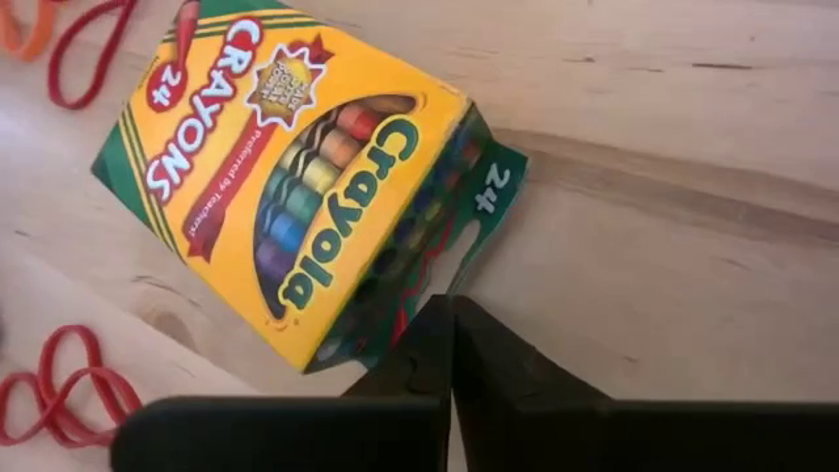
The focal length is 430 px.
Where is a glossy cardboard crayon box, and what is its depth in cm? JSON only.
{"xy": [307, 164], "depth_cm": 9.8}
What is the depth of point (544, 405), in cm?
5.6
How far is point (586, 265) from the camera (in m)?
0.102
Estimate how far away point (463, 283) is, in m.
0.111
